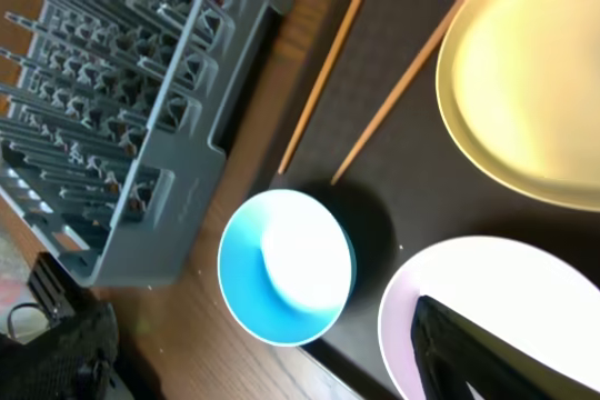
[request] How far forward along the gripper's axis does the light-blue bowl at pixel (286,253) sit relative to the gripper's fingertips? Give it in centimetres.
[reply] 20.3 centimetres
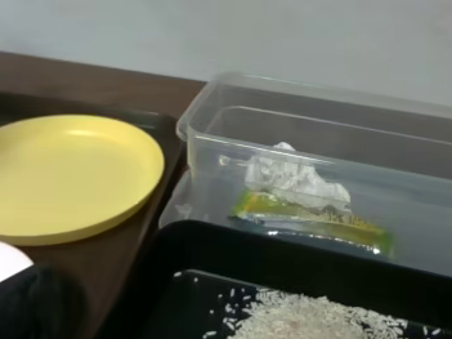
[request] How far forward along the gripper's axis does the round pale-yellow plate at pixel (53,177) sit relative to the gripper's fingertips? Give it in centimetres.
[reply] 26.1 centimetres
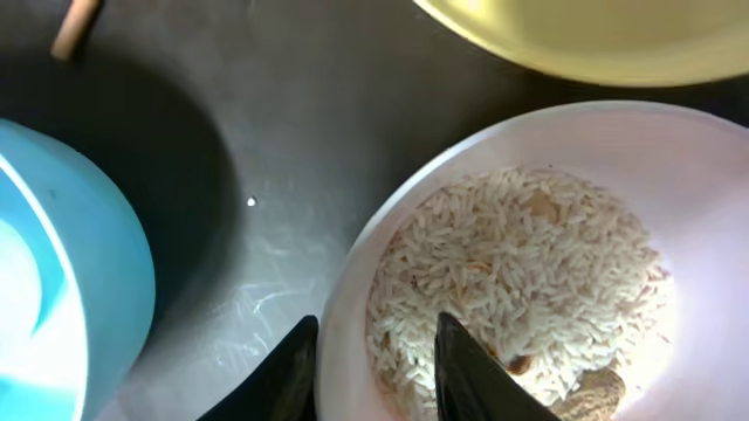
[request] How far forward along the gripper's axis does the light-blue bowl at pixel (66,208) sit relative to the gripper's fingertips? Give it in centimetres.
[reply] 0.7 centimetres
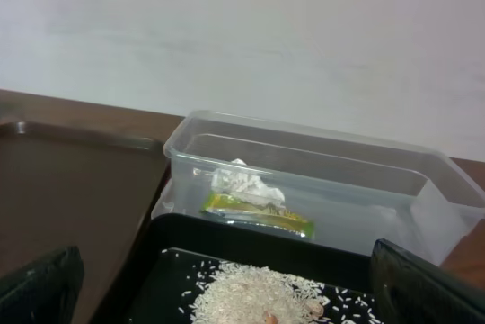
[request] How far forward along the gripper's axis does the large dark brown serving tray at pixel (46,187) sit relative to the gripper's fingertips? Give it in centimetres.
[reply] 25.6 centimetres
